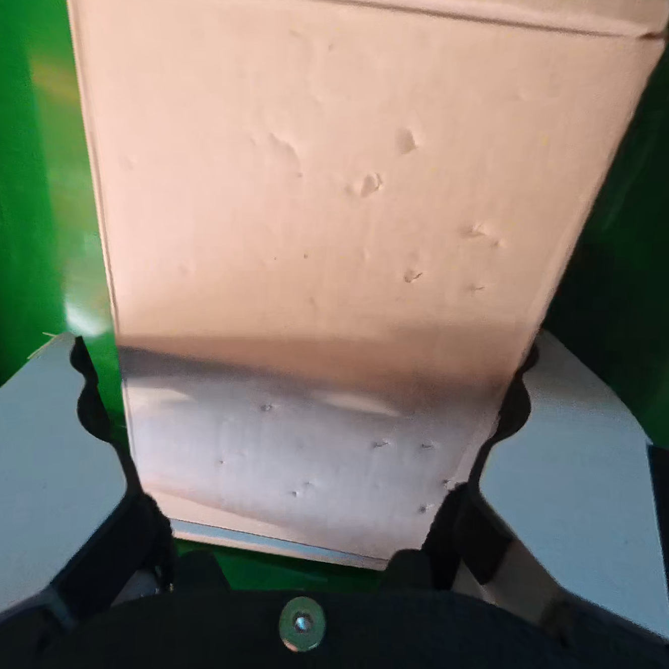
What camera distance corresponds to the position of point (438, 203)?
0.08 m

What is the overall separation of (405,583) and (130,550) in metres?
0.05

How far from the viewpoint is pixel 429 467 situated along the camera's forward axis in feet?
0.36

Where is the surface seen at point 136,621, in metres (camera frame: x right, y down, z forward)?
(-0.024, 0.035, 0.047)

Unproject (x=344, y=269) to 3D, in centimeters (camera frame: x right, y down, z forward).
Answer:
(0.2, -1.3, 8.2)

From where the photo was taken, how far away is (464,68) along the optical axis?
0.07 meters

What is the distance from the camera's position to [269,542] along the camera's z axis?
0.430 feet

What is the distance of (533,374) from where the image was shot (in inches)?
3.93

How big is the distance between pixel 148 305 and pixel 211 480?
58 millimetres

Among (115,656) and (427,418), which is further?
(427,418)

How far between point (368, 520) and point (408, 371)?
2.20 inches

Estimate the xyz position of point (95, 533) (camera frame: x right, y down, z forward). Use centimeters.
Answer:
(-3.7, 3.1, 6.0)

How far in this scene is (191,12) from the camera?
6.3cm

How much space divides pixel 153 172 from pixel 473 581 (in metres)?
0.09

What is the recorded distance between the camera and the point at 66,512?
0.06 meters

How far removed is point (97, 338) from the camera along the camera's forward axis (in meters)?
0.17

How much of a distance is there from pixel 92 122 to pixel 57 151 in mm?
89

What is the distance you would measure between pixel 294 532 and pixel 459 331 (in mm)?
84

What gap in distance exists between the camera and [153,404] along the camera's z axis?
0.10 metres
